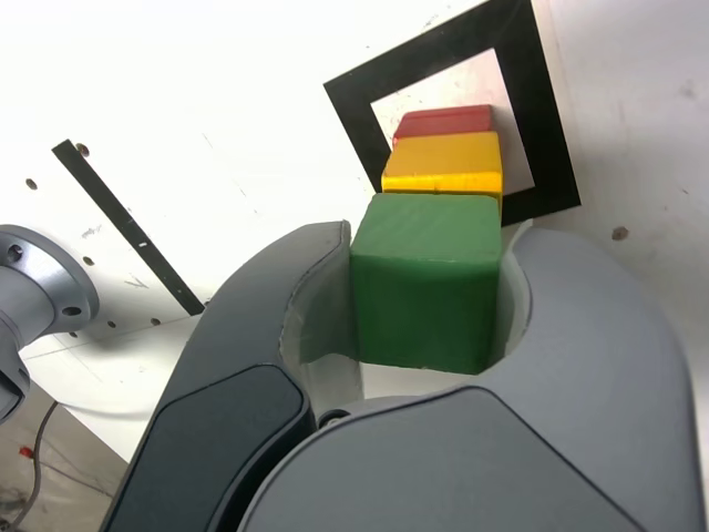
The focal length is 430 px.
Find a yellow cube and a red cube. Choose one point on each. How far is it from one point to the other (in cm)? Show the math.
Yellow cube: at (443, 165), depth ≈ 15.1 cm
Red cube: at (445, 121), depth ≈ 19.2 cm
Difference across the image ≈ 3.1 cm
Depth difference = 19.2 − 15.1 = 4.1 cm
Distance = √(difference across the image² + depth difference²) = √(3.1² + 4.1²) = 5.1 cm
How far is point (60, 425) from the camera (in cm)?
232.4
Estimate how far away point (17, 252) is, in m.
0.33
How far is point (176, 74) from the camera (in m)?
0.23
